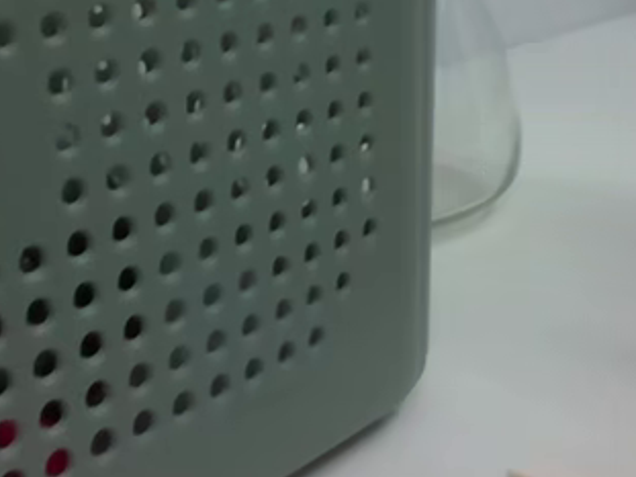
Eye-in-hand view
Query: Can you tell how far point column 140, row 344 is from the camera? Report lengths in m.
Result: About 0.244 meters.
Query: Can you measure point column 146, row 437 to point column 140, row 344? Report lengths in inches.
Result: About 0.8 inches.
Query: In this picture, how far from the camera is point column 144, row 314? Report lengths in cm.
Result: About 24.3 centimeters.
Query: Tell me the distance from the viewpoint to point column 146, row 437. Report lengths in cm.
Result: About 25.1 centimeters.
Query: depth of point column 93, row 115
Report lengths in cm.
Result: About 22.5 centimeters.
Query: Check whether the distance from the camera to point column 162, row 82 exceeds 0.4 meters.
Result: No.
